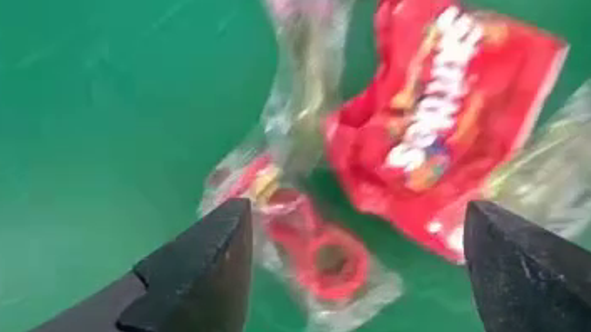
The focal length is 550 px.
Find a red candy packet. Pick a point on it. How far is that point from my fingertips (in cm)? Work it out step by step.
Where the fingertips would meet: at (373, 230), depth ≈ 10.9 cm
Red candy packet: at (436, 123), depth ≈ 18.3 cm
Forward = object depth - fingertip depth = 18.3 - 10.9 = 7.4 cm
Right of the fingertips ≈ 2.8 cm
Down from the fingertips ≈ -2.3 cm
Straight-line distance = sqrt(forward^2 + right^2 + down^2) = sqrt(7.4^2 + 2.8^2 + (-2.3)^2) = 8.2 cm
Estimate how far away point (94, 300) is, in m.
0.067
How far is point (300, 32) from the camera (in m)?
0.191
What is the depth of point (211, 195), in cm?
19.5
